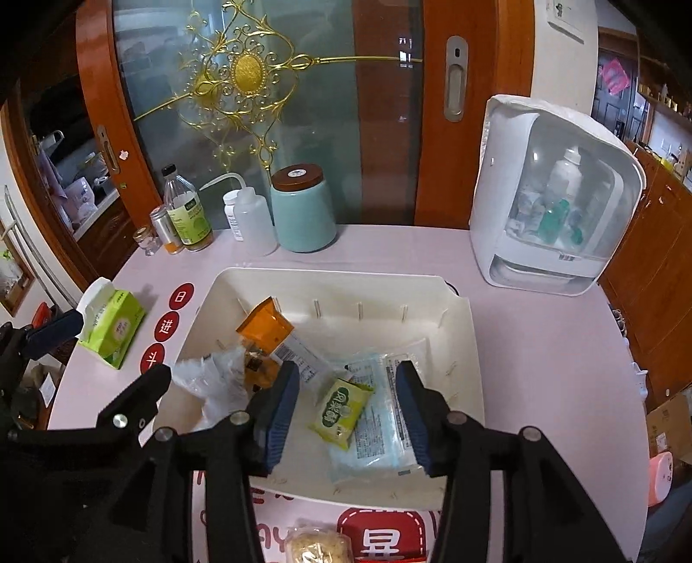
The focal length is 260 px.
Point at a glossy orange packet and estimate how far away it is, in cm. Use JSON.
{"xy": [264, 328], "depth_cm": 27.4}
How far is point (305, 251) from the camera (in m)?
0.47
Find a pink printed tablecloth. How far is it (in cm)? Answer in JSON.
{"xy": [540, 346], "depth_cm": 31.8}
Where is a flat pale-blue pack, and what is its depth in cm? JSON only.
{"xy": [381, 433], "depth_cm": 24.3}
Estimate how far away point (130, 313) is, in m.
0.36
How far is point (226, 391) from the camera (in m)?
0.24
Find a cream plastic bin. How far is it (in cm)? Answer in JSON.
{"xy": [458, 346], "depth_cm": 28.3}
